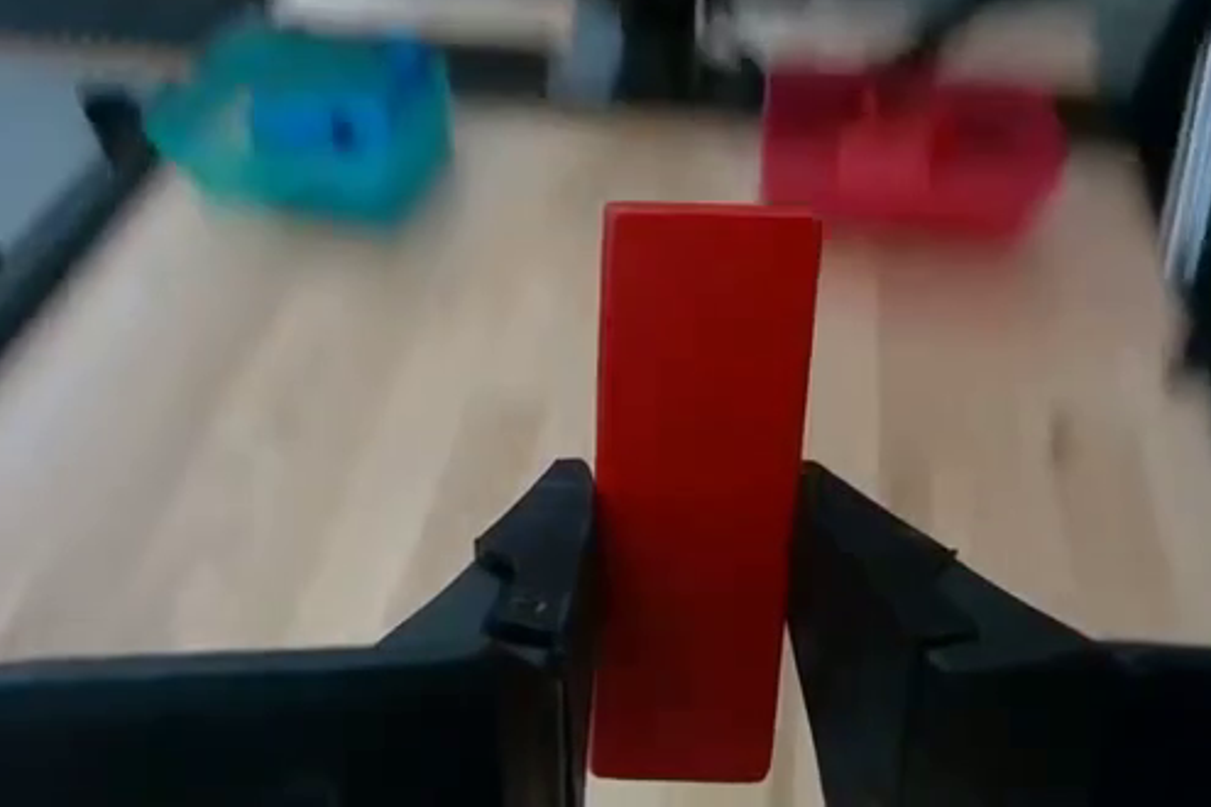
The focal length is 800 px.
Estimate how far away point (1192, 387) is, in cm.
45.7
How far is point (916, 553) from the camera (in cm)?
7.9
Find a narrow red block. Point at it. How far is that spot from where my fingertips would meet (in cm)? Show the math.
Where the fingertips would meet: at (696, 513), depth ≈ 11.0 cm
Narrow red block: at (710, 265), depth ≈ 9.2 cm
Forward = object depth - fingertip depth = 9.2 - 11.0 = -1.8 cm
Right of the fingertips ≈ 0.0 cm
Down from the fingertips ≈ -3.2 cm
Straight-line distance = √(forward² + right² + down²) = √((-1.8)² + 0.0² + (-3.2)²) = 3.7 cm
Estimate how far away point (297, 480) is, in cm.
44.0
